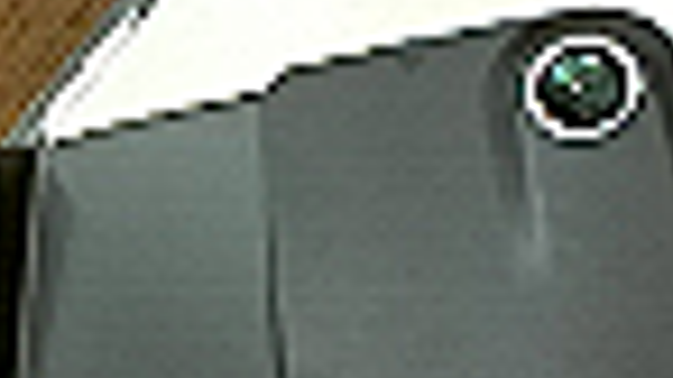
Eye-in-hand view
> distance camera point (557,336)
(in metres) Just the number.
0.407
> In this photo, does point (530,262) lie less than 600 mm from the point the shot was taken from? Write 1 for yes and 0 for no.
1
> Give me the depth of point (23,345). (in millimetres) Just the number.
507
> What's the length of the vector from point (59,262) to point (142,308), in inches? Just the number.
2.8
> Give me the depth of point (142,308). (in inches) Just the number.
19.7
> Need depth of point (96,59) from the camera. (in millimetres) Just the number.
816
